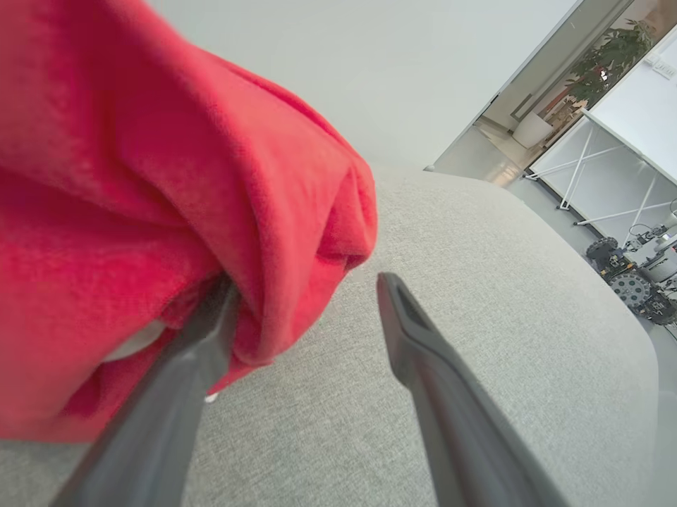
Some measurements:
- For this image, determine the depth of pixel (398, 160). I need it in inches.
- approx. 39.4in
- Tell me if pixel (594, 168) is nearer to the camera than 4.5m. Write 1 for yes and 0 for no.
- 1
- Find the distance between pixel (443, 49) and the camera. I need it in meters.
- approx. 0.754m
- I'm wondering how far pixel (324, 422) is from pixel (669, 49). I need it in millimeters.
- approx. 4088mm
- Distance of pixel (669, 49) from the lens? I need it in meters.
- approx. 2.851m
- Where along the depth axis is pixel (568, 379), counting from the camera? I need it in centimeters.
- approx. 35.4cm
